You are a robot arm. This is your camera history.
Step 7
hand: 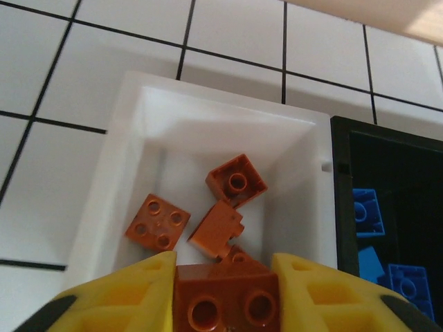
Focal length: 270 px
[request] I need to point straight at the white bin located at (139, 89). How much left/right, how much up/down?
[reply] 1.7 inches left; 1.8 inches up
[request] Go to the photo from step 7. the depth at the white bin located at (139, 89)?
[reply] 5.6 inches
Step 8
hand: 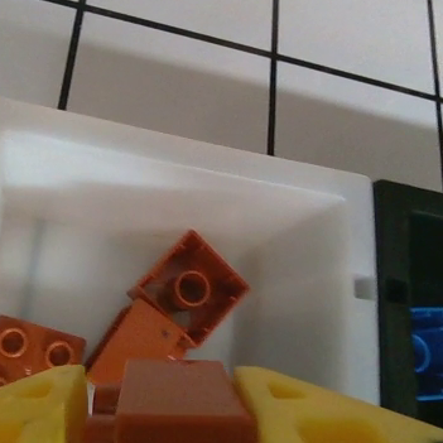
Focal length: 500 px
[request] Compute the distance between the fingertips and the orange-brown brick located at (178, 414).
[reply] 1.0 inches
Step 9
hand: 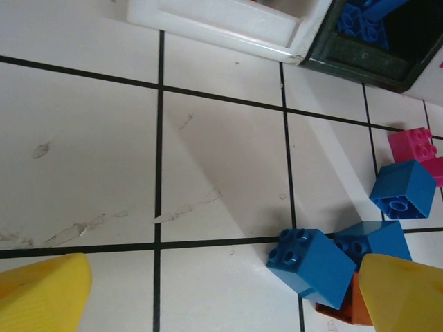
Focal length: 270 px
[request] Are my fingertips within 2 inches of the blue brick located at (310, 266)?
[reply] no
